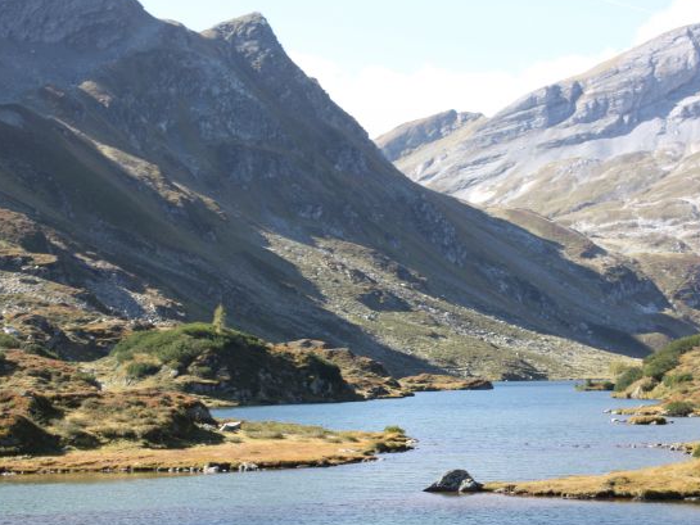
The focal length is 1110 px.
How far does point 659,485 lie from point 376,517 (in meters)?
20.5

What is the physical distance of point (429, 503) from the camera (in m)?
76.9

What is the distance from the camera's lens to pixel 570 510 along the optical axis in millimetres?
72372

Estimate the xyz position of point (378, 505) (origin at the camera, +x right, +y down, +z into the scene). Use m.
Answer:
(1.97, 16.84, 76.69)

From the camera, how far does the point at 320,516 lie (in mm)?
72436

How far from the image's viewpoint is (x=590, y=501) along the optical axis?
75961 millimetres

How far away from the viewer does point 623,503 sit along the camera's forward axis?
243 feet

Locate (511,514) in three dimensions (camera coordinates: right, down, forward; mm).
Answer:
(10550, 16424, 71695)

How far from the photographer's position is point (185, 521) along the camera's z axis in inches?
2809

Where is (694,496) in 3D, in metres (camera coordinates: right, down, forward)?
(23.56, 16.02, 74.68)

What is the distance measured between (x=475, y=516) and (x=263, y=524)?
13.6 meters

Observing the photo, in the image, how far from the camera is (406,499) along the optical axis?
258ft

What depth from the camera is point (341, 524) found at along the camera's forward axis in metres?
69.5

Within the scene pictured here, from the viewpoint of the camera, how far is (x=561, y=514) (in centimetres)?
7091
